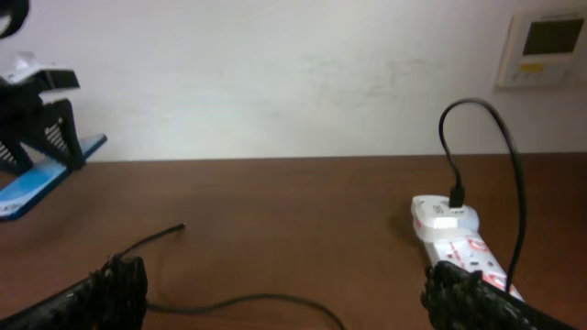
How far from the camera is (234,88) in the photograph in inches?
23.13

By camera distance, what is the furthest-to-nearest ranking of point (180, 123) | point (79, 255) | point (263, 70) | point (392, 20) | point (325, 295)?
point (180, 123), point (263, 70), point (392, 20), point (79, 255), point (325, 295)

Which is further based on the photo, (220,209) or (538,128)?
(538,128)

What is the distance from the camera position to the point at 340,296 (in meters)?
0.33

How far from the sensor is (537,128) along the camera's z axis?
58.1 centimetres

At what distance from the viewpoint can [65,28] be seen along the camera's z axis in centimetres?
55.6

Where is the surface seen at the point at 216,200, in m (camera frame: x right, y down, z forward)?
(-0.128, 0.063, 0.518)

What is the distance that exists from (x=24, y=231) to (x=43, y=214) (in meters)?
0.04

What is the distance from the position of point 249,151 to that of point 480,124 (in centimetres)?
47.2

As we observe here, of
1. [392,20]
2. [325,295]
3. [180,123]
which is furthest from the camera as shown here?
[180,123]

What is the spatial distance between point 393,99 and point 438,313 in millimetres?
537

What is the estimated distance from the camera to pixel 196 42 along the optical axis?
21.76 inches

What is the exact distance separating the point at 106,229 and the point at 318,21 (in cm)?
49.2

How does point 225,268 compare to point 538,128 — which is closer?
point 225,268

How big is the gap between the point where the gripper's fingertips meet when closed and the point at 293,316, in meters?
0.25

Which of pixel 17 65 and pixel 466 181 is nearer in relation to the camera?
pixel 17 65

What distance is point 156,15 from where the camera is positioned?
53.5 centimetres

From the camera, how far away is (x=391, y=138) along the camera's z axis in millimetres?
614

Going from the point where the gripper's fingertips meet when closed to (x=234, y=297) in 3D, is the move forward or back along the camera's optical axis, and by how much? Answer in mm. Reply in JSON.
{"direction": "forward", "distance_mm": 245}

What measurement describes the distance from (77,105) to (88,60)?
109mm

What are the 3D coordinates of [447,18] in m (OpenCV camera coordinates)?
(0.267, -0.248, 0.504)

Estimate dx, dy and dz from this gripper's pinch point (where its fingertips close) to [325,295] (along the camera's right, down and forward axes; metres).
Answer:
(0.039, 0.113, 0.239)

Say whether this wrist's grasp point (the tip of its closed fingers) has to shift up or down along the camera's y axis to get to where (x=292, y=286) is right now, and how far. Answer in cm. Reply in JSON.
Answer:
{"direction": "down", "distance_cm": 10.9}

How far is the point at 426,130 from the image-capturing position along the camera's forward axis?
60.0 centimetres

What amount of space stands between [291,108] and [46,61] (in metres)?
0.50

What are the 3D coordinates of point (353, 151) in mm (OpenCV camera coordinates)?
(133, -26, 634)

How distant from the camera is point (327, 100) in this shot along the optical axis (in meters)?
0.59
